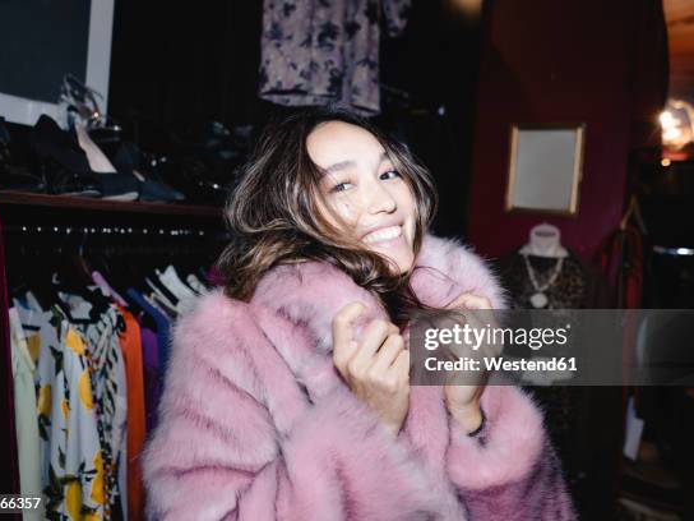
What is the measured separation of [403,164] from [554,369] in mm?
1486

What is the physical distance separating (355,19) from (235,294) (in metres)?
1.50

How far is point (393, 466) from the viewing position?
2.52ft

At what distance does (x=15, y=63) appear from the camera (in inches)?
57.8

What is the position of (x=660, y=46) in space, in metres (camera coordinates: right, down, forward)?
(1.10, -0.75, 2.04)

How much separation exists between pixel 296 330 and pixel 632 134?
201 cm

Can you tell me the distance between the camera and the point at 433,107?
256 centimetres

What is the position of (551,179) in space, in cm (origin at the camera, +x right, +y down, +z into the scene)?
(90, -36, 255)

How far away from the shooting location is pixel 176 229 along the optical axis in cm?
176

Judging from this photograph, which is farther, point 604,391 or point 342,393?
point 604,391

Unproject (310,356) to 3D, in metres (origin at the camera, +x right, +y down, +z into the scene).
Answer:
(-0.05, 0.14, 0.86)

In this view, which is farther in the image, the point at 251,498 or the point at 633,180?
the point at 633,180

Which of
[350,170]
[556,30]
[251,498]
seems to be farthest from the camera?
[556,30]

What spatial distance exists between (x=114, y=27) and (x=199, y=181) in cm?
56

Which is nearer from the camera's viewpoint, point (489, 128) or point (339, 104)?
point (339, 104)

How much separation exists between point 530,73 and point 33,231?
213 cm

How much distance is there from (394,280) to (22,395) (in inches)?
28.9

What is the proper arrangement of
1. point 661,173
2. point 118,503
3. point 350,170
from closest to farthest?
point 350,170, point 118,503, point 661,173

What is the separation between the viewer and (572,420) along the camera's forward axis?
7.14 feet

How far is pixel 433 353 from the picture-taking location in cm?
91

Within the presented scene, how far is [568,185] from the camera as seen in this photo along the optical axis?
2.52 meters

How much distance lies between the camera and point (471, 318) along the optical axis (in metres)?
0.91

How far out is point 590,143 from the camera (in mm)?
2457
